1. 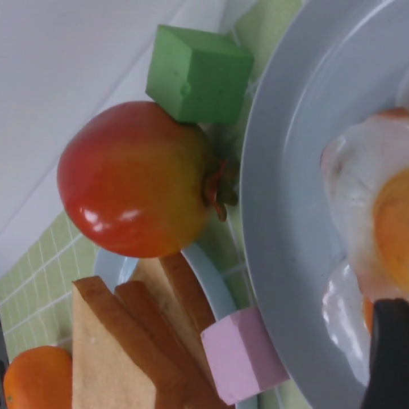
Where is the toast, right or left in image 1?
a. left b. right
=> a. left
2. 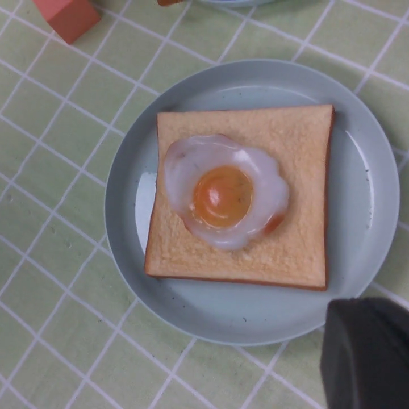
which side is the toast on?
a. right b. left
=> a. right
